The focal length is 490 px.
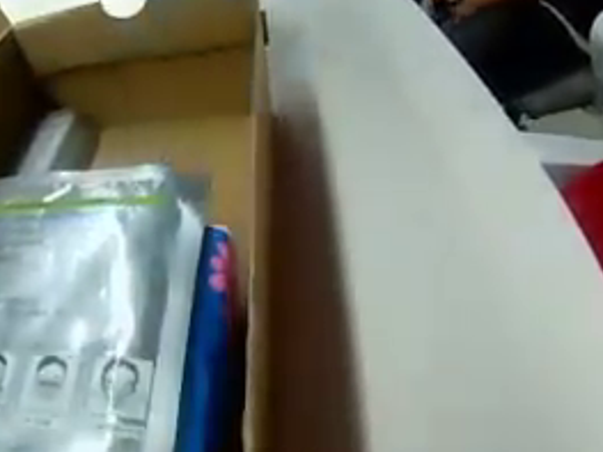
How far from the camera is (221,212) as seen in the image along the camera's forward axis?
24.2 cm

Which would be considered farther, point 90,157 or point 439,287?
point 90,157

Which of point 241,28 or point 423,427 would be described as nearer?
point 423,427

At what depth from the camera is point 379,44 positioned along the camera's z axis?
38.4 cm

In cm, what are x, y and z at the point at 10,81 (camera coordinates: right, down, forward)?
(-16.8, -9.0, 24.1)

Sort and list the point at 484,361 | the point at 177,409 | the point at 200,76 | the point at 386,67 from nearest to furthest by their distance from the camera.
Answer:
1. the point at 177,409
2. the point at 484,361
3. the point at 200,76
4. the point at 386,67

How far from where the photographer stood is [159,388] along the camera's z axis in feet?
0.392

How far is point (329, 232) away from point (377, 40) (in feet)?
0.740

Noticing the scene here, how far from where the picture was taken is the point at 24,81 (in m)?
0.255

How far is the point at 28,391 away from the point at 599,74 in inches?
34.76

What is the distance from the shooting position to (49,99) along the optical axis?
0.276 m

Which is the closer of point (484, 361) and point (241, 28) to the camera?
point (484, 361)

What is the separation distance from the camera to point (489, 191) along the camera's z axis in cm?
26.2

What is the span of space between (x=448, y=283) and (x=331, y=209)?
0.072 m

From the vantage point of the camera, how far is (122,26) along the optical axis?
0.254 meters

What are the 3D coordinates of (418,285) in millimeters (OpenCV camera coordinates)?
(55, 27, 220)

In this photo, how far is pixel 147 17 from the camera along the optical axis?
0.252m

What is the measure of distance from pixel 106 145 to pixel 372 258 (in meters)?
0.176

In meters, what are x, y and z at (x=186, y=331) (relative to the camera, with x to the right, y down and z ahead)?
(-0.032, 0.030, 0.132)

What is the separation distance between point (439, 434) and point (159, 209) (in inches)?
5.30

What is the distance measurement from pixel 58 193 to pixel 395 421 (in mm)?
157

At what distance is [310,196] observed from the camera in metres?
0.261

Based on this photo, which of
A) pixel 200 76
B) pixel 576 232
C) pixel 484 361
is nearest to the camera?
pixel 484 361
